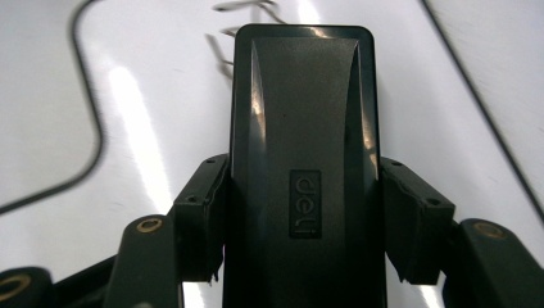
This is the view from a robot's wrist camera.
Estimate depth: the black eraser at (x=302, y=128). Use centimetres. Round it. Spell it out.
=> eight centimetres
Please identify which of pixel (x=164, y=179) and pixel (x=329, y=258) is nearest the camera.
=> pixel (x=329, y=258)
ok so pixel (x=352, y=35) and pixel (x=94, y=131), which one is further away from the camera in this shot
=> pixel (x=94, y=131)
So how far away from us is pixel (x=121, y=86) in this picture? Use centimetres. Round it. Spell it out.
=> thirteen centimetres
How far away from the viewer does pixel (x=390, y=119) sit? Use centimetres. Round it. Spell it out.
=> twelve centimetres
